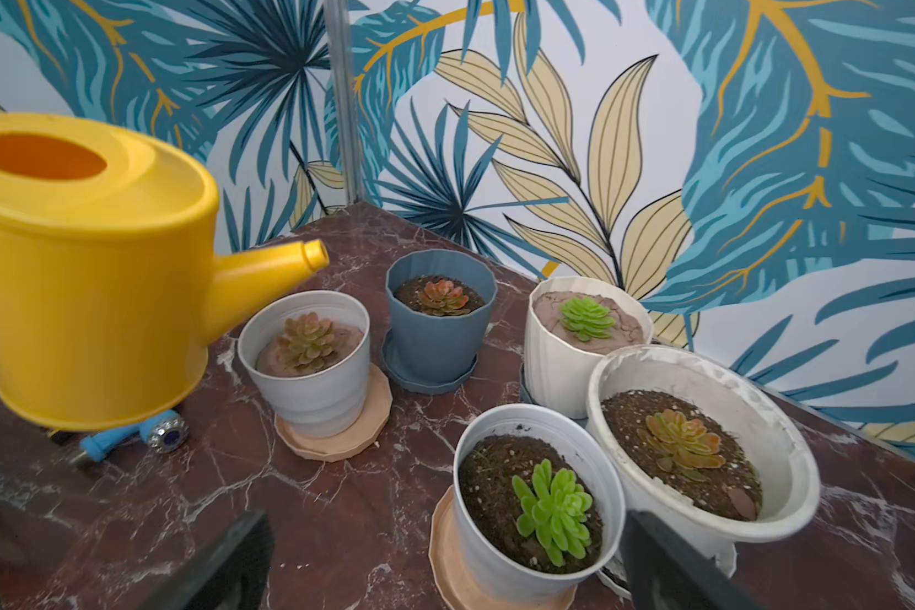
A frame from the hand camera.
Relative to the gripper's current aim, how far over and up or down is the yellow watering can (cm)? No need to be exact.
14 centimetres to the left, 6 centimetres up

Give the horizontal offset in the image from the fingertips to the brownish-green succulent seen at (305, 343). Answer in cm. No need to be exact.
14 centimetres to the left

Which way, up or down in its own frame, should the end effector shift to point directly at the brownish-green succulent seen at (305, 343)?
down

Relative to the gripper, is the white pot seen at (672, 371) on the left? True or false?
false

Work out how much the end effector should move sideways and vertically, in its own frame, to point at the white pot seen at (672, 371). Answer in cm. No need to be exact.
22 centimetres to the right, 12 centimetres down

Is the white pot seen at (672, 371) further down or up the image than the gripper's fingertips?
up

